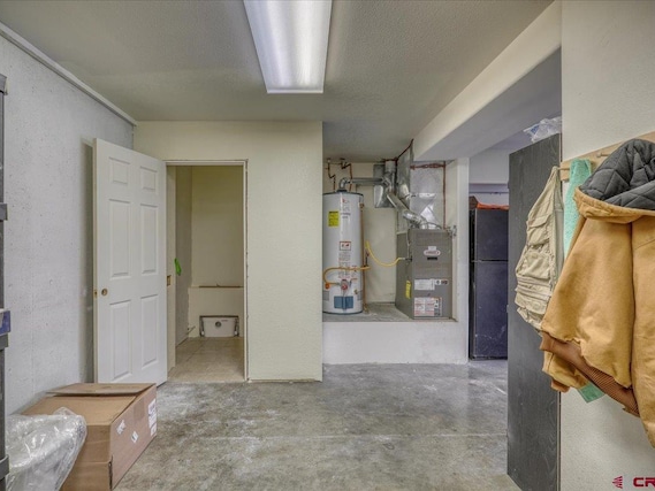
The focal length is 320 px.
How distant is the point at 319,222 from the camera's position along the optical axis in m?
3.04

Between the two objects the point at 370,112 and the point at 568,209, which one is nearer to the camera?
the point at 568,209

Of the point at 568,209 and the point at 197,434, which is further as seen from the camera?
the point at 197,434

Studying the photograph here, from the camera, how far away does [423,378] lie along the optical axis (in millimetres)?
3174

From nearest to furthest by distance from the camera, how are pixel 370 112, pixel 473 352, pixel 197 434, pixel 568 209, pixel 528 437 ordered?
pixel 568 209, pixel 528 437, pixel 197 434, pixel 370 112, pixel 473 352

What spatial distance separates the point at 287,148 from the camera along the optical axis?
3019mm

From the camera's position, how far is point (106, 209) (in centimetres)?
235

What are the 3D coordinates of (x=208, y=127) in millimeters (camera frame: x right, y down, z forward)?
(-1145, -1140, 2989)

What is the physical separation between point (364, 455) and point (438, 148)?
9.03 feet

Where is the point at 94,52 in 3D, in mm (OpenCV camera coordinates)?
(-1427, -1185, 1879)

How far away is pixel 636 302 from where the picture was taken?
903 millimetres

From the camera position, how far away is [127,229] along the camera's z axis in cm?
254

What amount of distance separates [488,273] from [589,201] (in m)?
2.93

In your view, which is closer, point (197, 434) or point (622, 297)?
point (622, 297)

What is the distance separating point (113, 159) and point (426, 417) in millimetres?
3167

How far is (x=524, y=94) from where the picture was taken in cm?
204

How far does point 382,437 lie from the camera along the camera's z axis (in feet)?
7.19

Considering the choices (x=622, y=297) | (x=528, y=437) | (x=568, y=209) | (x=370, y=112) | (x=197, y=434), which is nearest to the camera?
(x=622, y=297)

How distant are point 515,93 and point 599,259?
1.48 meters

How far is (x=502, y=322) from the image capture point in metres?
3.68

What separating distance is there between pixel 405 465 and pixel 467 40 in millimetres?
2526

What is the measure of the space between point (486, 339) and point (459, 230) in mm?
1282

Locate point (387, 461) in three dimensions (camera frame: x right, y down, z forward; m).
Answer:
(0.36, 1.33, 1.95)
